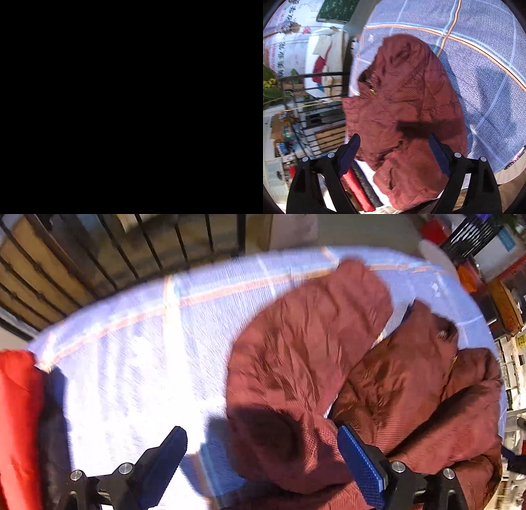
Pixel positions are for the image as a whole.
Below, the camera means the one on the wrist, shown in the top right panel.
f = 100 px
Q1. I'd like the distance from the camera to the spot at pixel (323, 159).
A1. Depth: 6.4 cm.

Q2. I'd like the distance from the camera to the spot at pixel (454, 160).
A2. Depth: 6.6 cm.

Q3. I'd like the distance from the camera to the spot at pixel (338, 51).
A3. Depth: 101.3 cm.

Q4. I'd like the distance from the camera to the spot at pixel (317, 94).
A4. Depth: 138.8 cm.

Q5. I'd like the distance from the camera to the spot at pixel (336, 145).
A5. Depth: 125.6 cm.

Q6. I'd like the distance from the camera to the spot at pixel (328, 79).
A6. Depth: 118.2 cm.

